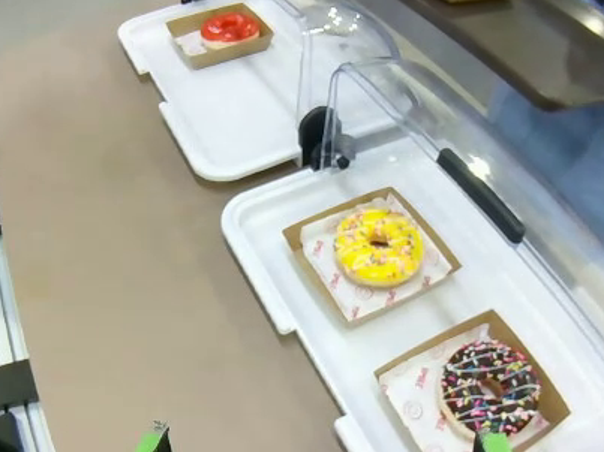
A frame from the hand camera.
The point at (499,365) lies at roughly 45.3 cm from the camera.
The point at (415,69) lies at roughly 50.4 cm from the camera.
The point at (481,48) lies at roughly 54.2 cm from the camera.
